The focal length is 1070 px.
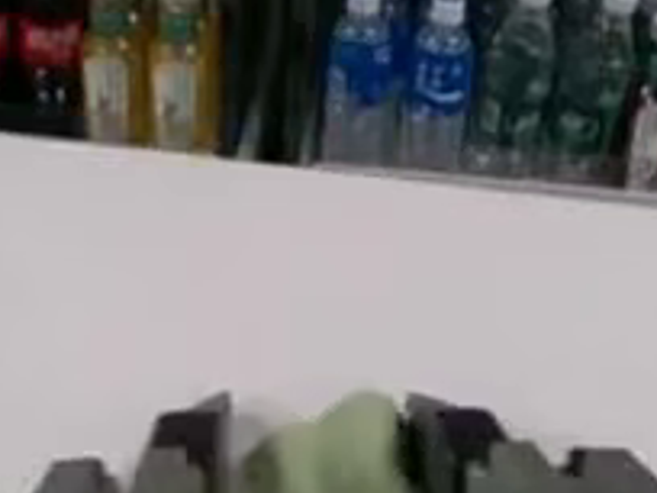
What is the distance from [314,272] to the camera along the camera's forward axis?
0.296 metres

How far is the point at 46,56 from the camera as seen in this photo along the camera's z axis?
110.1 cm

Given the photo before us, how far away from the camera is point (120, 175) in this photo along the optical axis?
0.326m

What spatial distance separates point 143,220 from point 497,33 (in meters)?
0.806

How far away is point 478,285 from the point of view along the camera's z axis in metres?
0.296

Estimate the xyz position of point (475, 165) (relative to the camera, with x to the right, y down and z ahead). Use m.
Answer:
(0.154, -0.085, 1.129)

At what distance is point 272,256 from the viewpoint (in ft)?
0.983

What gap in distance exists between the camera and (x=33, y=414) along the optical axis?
0.806 ft

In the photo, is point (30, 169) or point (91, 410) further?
point (30, 169)

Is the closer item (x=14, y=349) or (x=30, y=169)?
(x=14, y=349)

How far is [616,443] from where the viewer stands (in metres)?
0.252

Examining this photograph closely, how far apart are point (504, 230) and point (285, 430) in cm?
10.6

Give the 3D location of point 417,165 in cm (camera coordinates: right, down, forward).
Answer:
(9.3, -8.6, 113.5)

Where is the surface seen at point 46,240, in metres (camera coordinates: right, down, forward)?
(-0.079, -0.002, 0.298)

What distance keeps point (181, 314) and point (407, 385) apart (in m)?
0.061

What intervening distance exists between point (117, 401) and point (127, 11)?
0.891 m

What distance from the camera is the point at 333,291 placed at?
11.41 inches

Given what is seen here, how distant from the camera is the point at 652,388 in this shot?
268 millimetres

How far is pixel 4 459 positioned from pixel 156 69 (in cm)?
90.8

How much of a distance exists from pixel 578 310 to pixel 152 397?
0.116 m
